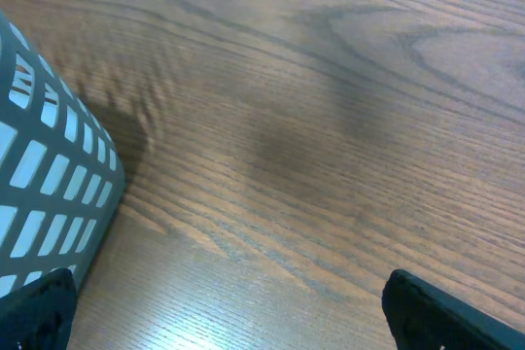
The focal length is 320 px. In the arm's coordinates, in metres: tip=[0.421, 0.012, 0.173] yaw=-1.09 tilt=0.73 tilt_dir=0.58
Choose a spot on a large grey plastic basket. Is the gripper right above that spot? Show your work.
Large grey plastic basket: at (19, 179)
Going straight down, the gripper lands at: (245, 271)
Error right in the picture ~ -0.104 m
Error up in the picture ~ 0.045 m
Picture right, in the arm's axes = (cos(yaw), sin(yaw)) = (cos(-1.09), sin(-1.09)) = (0.462, -0.887)
Picture up, in the arm's axes = (-sin(yaw), cos(yaw)) = (0.887, 0.462)
Move = error right * picture right + error up * picture up = -0.104 * (0.462, -0.887) + 0.045 * (0.887, 0.462) = (-0.008, 0.113) m
New position = tip + move = (0.421, 0.012) + (-0.008, 0.113) = (0.413, 0.125) m
Length of the move = sqrt((-0.008)**2 + 0.113**2) = 0.113 m
Lined up (within 0.02 m)? 0.113 >= 0.02, so no
